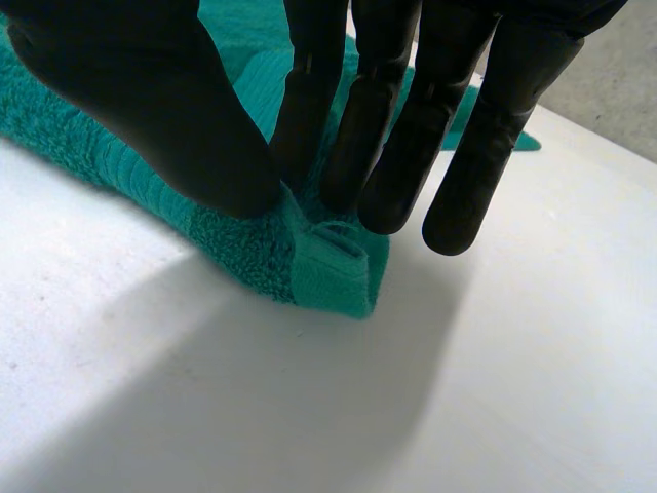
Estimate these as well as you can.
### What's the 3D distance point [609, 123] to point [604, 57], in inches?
Around 3.3 in

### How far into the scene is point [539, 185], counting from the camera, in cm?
Around 28.5 cm

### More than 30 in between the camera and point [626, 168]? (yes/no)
No

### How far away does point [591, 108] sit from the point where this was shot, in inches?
Around 20.7 in

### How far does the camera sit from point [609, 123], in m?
Around 0.524 m

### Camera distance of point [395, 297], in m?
Around 0.157 m

